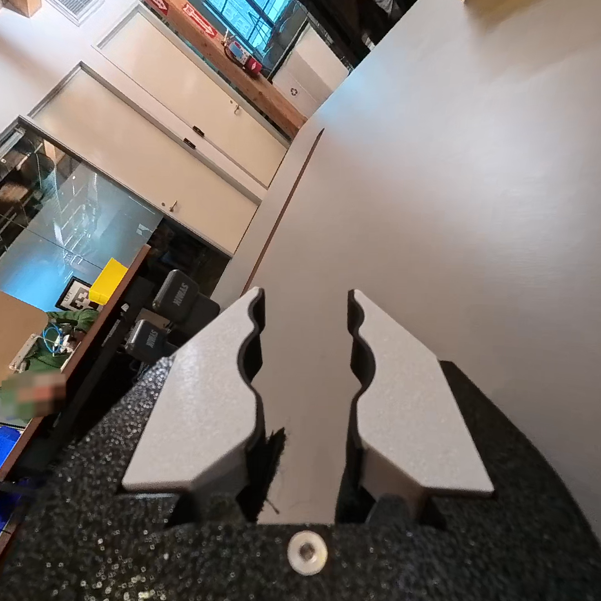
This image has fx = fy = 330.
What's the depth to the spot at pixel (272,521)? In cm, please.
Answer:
17.4 centimeters.
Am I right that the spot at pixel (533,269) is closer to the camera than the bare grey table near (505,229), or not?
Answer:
Yes.
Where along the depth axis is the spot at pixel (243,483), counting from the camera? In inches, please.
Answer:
2.8 inches.
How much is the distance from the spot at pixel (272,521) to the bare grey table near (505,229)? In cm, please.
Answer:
19.4 centimeters.
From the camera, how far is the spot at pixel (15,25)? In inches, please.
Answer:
137.3 inches.
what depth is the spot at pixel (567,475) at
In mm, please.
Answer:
91 millimeters.
